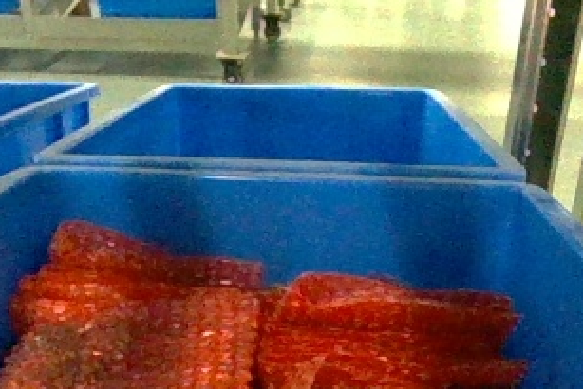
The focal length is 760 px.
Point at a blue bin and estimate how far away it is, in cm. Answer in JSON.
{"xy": [190, 126], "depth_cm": 94.3}
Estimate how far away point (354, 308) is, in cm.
42.1
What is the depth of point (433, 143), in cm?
83.4
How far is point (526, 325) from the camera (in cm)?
43.6
